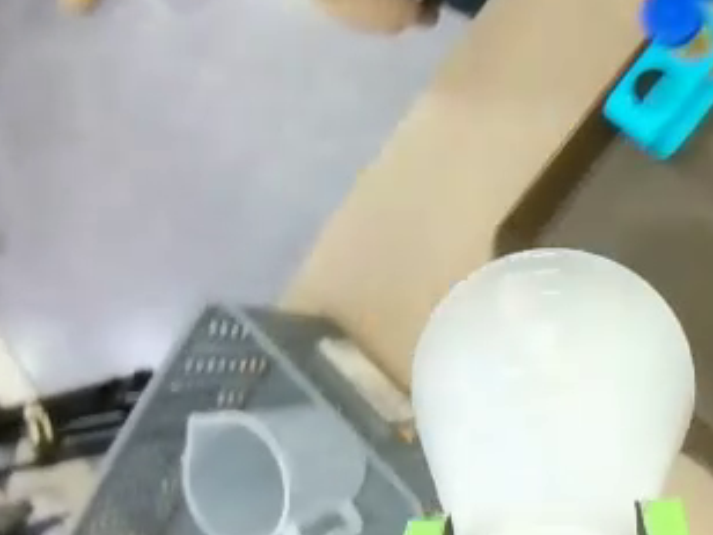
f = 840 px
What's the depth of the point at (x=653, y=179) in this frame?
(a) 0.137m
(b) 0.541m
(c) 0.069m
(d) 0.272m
b
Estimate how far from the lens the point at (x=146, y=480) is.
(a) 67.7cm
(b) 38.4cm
a
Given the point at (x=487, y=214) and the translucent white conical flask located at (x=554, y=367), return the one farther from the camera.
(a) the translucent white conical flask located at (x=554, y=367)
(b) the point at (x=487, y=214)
b
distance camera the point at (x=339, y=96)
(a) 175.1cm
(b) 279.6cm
a
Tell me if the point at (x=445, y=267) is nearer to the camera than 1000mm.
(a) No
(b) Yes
b
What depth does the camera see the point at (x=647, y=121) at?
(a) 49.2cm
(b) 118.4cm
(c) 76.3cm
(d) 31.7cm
a
